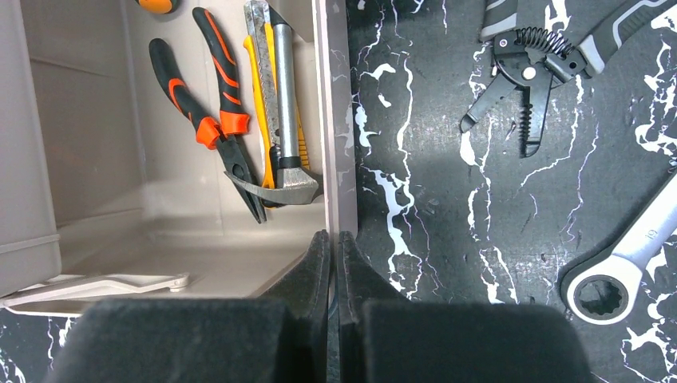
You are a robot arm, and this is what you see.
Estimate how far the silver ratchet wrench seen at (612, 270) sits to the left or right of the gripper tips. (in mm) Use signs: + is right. 164
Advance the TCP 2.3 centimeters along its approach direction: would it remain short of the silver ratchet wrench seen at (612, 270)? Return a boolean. False
